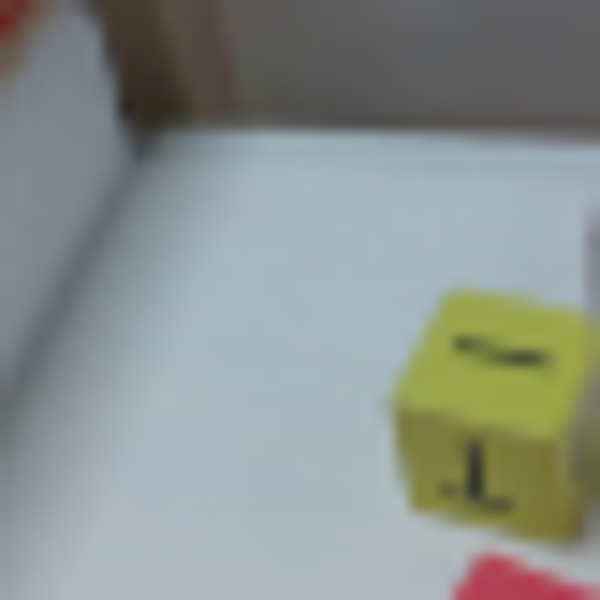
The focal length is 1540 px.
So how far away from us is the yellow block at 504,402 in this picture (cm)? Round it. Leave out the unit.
28
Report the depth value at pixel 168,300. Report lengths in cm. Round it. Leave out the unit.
37
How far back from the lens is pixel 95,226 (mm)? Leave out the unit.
393
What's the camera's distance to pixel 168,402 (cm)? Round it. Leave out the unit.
35
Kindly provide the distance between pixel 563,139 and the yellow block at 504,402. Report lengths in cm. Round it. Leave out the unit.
26
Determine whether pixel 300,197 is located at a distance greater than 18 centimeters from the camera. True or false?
True.
